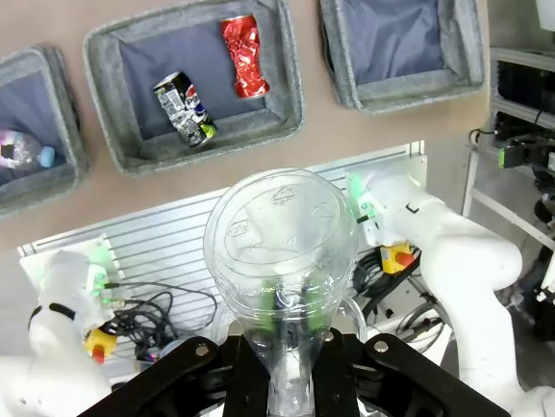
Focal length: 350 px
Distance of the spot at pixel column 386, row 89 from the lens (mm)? Maybe 586 mm.
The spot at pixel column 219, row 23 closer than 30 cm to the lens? No.
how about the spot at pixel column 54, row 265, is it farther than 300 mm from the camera Yes.
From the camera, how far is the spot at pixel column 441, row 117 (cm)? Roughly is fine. Around 66 cm.
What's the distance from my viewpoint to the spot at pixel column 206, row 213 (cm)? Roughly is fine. The spot at pixel column 206, row 213 sits about 77 cm away.
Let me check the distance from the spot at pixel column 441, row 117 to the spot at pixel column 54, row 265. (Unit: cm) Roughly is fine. Best guess: 91 cm.
